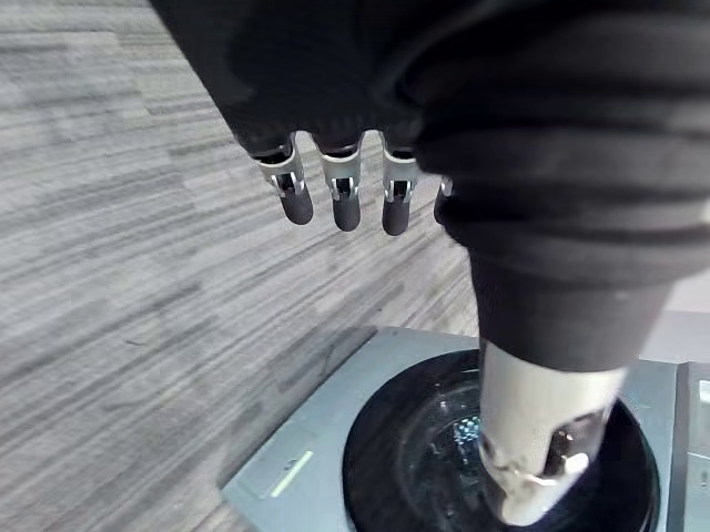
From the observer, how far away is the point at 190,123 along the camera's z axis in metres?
0.615

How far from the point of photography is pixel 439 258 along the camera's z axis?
134.7 centimetres

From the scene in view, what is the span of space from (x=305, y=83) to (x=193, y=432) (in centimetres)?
73.1

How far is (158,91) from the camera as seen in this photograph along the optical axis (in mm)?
576

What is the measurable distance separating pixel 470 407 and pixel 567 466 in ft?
1.940

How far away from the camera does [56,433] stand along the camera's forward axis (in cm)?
49.3

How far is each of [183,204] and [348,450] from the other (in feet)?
1.739

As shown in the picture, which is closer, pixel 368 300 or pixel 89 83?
pixel 89 83

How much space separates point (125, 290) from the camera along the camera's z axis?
556mm

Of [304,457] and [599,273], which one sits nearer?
[599,273]

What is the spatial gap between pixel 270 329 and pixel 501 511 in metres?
0.729

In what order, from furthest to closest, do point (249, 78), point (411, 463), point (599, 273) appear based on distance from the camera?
point (411, 463)
point (249, 78)
point (599, 273)

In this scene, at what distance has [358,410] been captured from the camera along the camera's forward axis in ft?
2.242

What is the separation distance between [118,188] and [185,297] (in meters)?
0.209

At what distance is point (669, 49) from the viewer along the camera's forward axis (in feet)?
0.114

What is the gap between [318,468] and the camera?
0.596m

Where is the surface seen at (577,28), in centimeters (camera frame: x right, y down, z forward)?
(2.3, -2.6, 3.5)

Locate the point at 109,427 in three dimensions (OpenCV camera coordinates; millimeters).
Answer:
(-412, 244, 541)

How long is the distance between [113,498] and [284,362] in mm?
366

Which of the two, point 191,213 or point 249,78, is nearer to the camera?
point 249,78

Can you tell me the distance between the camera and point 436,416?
60.1 cm

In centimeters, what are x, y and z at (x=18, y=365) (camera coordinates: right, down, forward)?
(-48.4, 12.5, 46.4)

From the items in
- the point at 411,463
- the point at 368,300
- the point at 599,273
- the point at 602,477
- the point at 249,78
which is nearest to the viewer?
the point at 599,273
